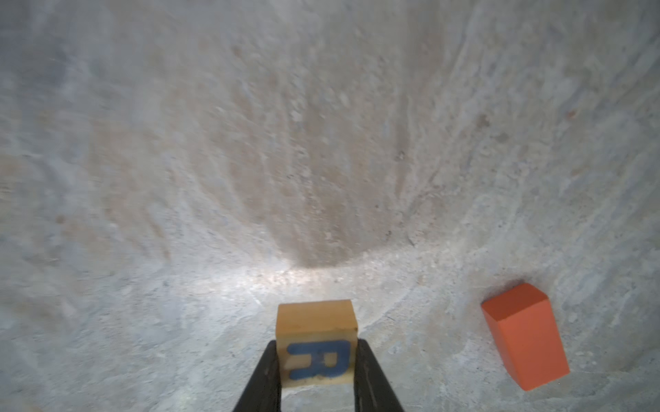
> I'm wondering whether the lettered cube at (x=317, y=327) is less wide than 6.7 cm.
Yes
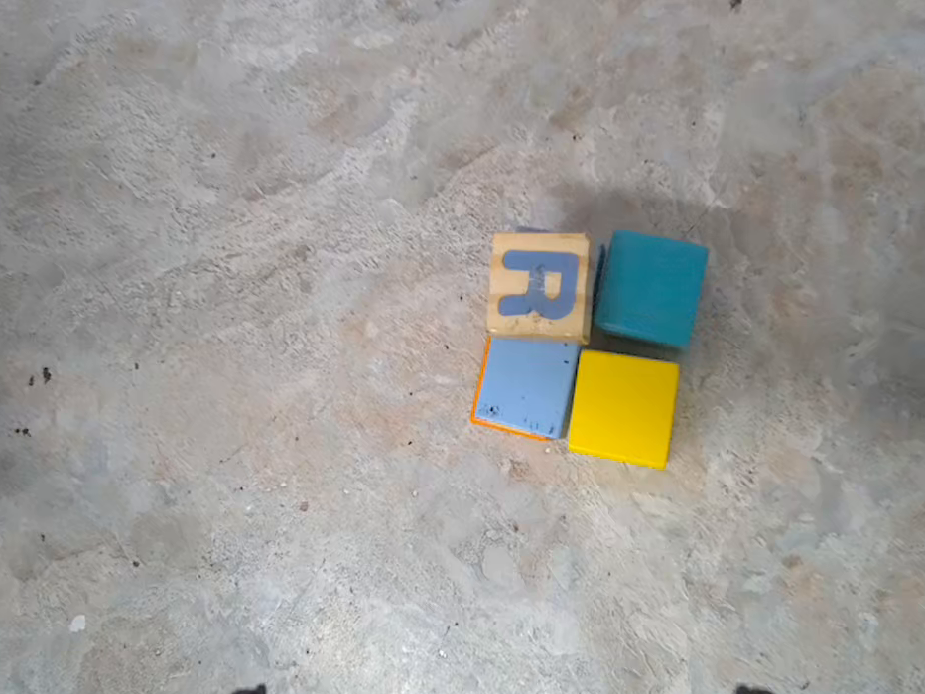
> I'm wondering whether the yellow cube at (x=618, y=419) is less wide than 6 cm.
Yes
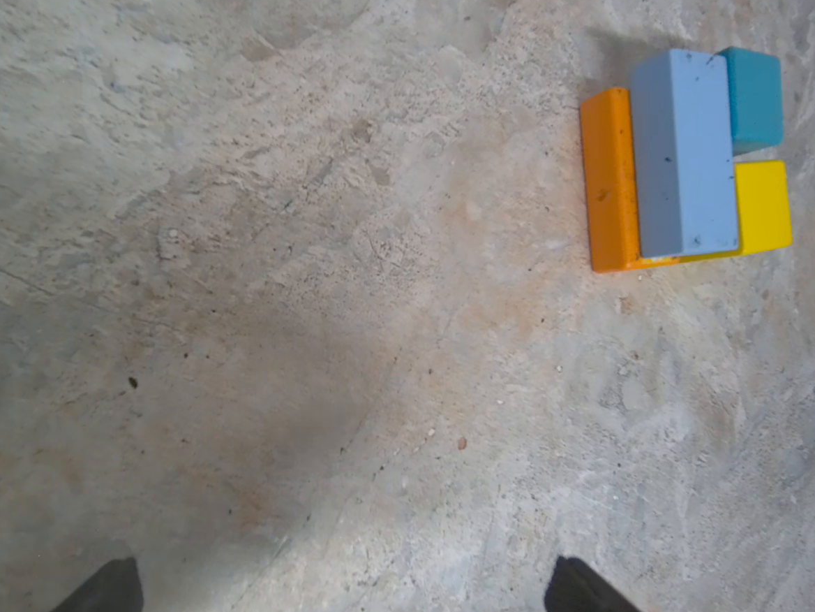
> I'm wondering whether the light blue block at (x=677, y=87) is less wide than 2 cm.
No
